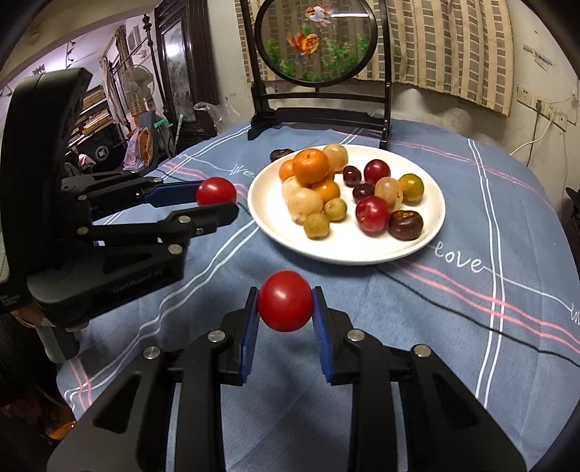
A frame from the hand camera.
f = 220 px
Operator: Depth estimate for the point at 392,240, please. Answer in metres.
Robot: 0.223 metres
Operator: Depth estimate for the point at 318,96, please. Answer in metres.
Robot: 0.449 metres
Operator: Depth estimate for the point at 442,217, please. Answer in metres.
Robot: 0.202 metres
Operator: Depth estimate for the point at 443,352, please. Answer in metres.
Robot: 0.134 metres
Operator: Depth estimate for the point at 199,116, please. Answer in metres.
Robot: 1.368 metres
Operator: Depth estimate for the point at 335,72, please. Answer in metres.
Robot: 0.391 metres
